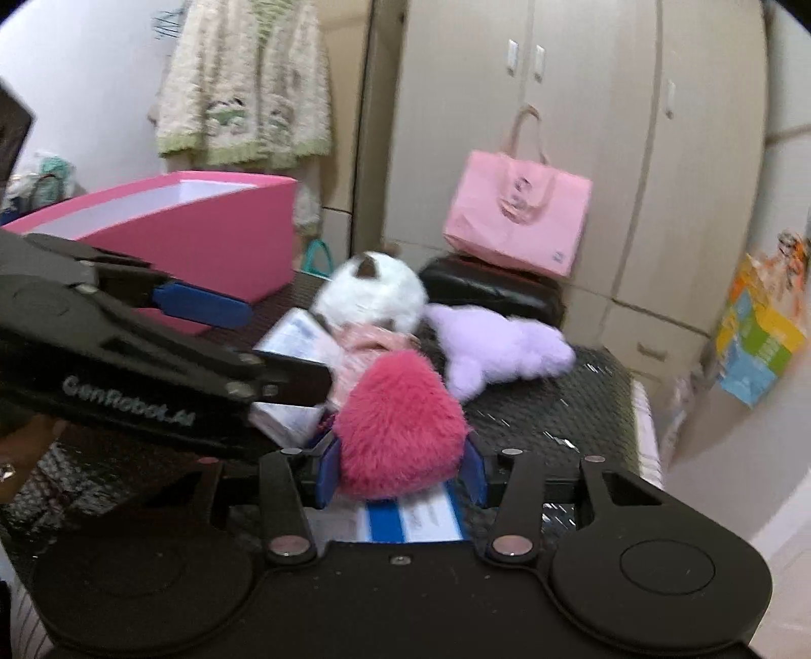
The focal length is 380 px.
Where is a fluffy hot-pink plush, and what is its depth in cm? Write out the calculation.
Location: (401, 429)
Edge pixels: (335, 432), (463, 415)
Size in the image = √((463 − 335)² + (432 − 415)²) = 129 px
Physical size ≈ 4.5 cm
Depth = focal length × physical size ÷ size in the image = 380 × 4.5 ÷ 129 = 13.3 cm
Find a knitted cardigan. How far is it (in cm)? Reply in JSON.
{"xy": [246, 85], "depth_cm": 79.3}
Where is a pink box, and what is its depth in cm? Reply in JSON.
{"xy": [218, 229], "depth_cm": 26.5}
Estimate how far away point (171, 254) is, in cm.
23.0
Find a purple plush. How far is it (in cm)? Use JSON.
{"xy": [485, 346], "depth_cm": 25.0}
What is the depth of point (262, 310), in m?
0.333
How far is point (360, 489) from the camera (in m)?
0.122
